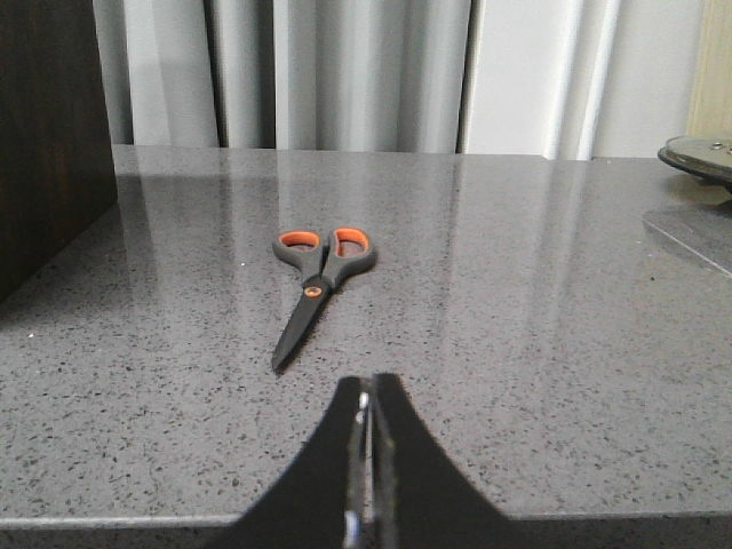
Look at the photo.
<question>How far left or right should I steer the arm to line up with the scissors near (315, 280)? Answer in centimetres.</question>
<answer>3.4 cm left</answer>
<question>Report the distance the scissors near (315, 280) lies ahead of the fingertips along the gripper's heading. Answer in centimetres.</question>
<answer>24.8 cm</answer>
